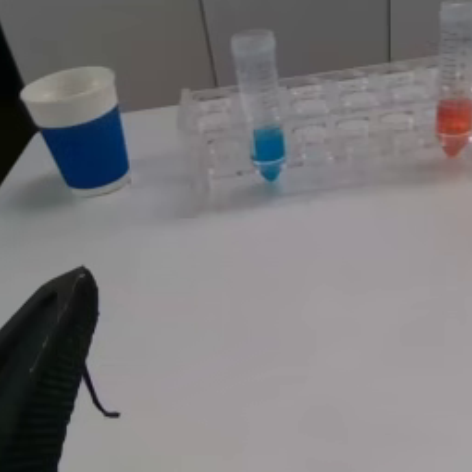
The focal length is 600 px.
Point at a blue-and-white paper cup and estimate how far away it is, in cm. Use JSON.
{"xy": [71, 100], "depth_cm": 46.6}
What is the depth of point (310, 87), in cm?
47.8
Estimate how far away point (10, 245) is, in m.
0.484
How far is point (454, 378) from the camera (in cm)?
31.8
